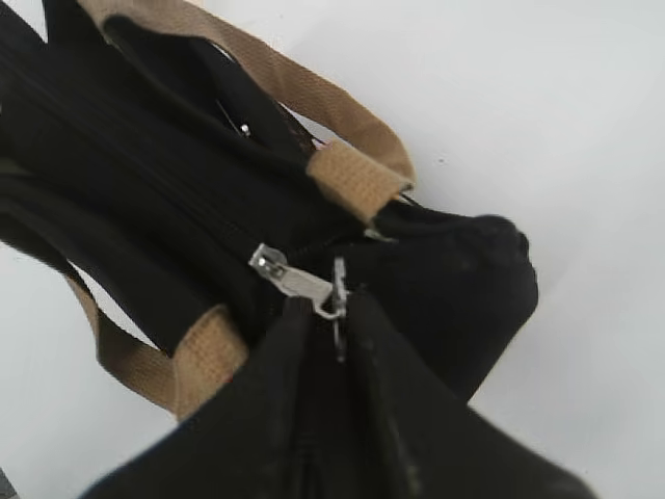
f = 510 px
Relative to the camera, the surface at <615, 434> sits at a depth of 10.7 inches.
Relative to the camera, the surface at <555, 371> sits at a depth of 11.2 inches.
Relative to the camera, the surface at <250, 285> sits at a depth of 5.9 inches.
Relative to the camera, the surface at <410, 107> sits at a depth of 13.5 inches.
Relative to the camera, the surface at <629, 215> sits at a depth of 11.7 inches.
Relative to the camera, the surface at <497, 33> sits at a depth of 13.4 inches.
